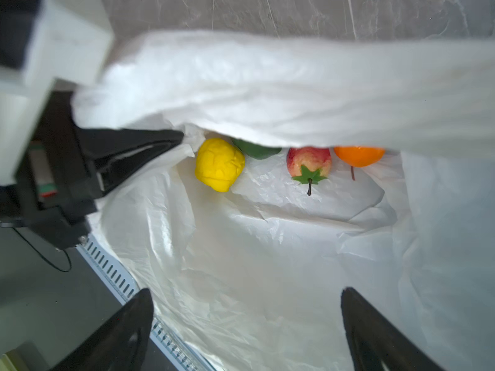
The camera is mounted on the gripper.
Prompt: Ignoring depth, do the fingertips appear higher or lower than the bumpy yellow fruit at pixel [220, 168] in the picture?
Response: Lower

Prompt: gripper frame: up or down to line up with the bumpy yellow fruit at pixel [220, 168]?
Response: Down

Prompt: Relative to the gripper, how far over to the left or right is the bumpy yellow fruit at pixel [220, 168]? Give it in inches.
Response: Left 1.6 in

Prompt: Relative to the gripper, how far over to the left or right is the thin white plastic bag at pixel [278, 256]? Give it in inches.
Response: Right 1.7 in

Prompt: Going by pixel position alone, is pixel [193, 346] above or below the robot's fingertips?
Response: Below

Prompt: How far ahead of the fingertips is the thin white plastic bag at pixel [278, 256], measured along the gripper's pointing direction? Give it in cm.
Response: Approximately 16.6 cm

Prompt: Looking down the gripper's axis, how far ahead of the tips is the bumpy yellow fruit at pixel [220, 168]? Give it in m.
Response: Approximately 0.195 m

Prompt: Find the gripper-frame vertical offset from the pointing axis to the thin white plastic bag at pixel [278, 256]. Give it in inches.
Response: Down 5.5 in

